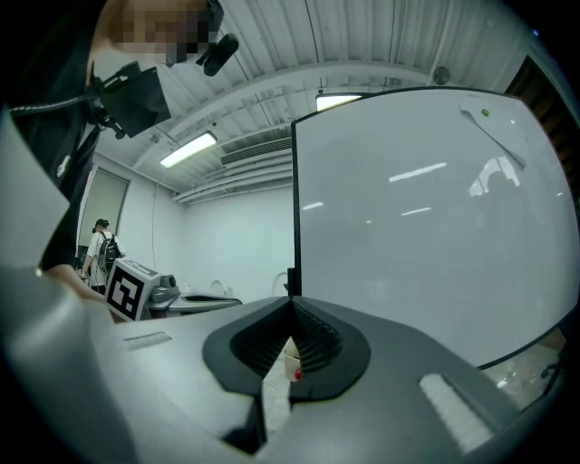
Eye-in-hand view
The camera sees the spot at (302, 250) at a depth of 0.38 m.
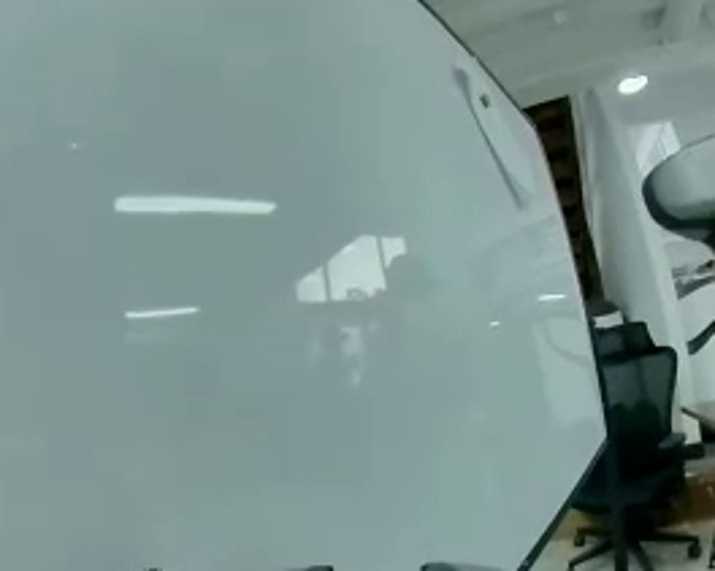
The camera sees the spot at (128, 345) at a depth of 0.19 m.
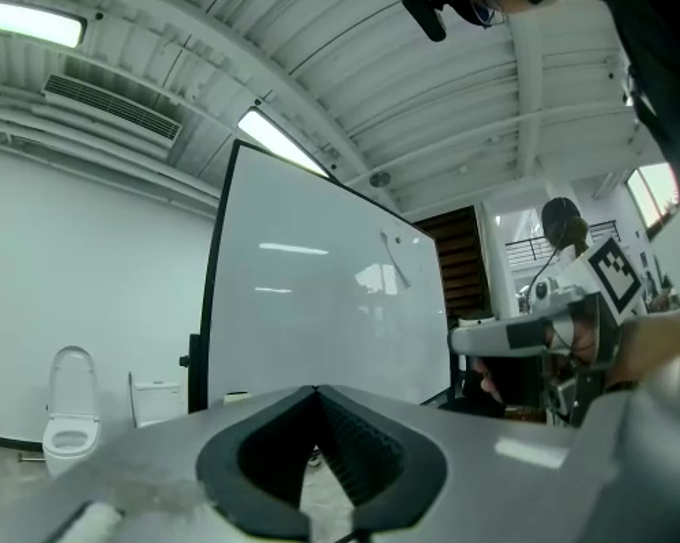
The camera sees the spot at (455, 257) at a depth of 2.89 m.
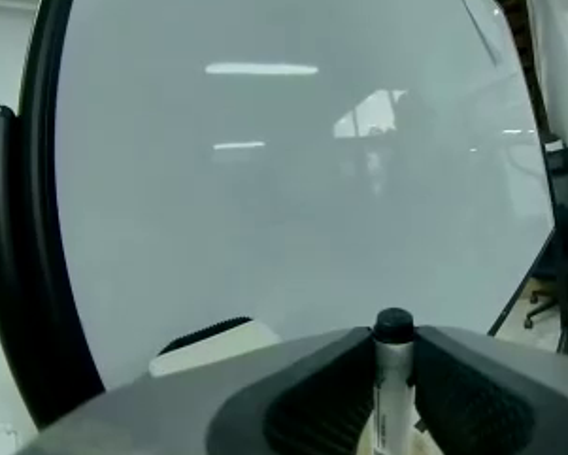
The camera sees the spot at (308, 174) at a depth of 0.22 m.
